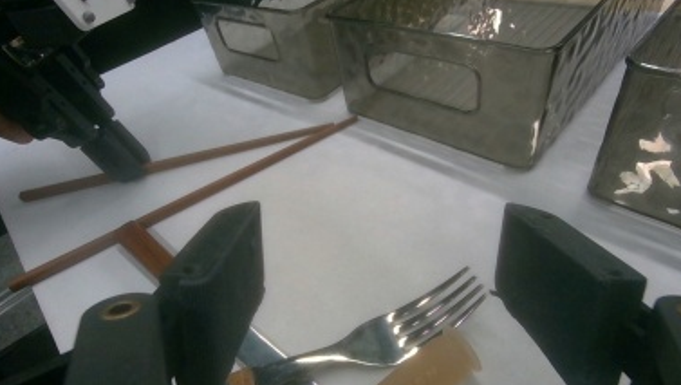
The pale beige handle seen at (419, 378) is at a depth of 14.5 centimetres.
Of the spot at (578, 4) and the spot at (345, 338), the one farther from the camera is the spot at (578, 4).
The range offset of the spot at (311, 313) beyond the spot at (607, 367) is 12.2 centimetres.
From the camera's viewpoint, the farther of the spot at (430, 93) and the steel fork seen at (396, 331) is the spot at (430, 93).
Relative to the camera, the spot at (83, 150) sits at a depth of 27.8 centimetres.
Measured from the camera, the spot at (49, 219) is 28.5 centimetres away.
